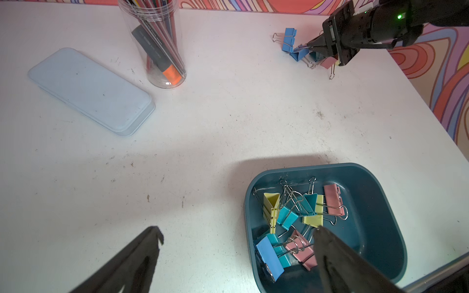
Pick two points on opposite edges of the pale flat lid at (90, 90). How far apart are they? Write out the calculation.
Real size ≈ 9.2 cm
Opposite edges: (78, 111), (105, 67)
Size in the image = √((105 − 78)² + (111 − 67)²) = 52 px
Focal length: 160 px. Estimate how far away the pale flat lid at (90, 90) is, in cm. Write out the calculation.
Distance from the camera = focal length × real size ÷ size in the image = 160 × 9.2 ÷ 52 = 28.3 cm
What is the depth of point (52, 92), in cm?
28.3
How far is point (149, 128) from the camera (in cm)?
31.6
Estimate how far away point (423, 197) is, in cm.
36.7
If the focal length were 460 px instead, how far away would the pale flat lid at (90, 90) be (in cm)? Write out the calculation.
Distance from the camera = focal length × real size ÷ size in the image = 460 × 9.2 ÷ 52 = 81.4 cm
